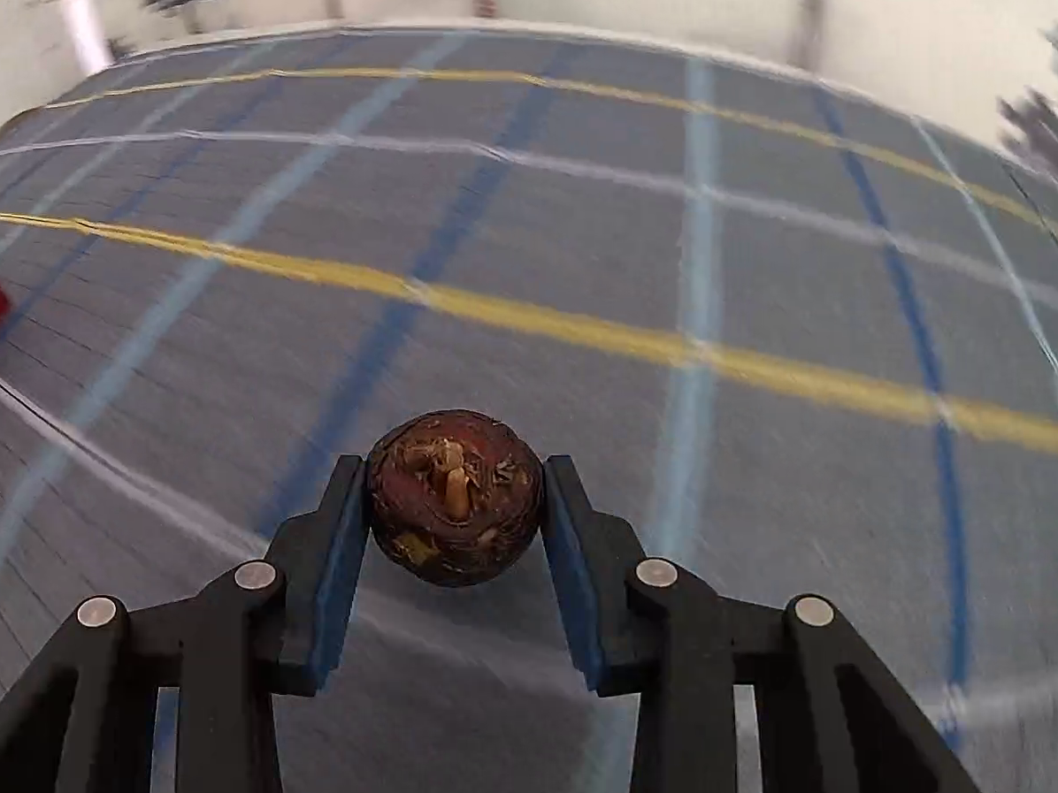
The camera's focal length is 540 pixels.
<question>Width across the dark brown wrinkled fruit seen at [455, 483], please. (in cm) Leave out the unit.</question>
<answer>3.5</answer>
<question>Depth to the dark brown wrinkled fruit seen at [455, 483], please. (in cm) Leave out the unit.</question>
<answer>10.1</answer>
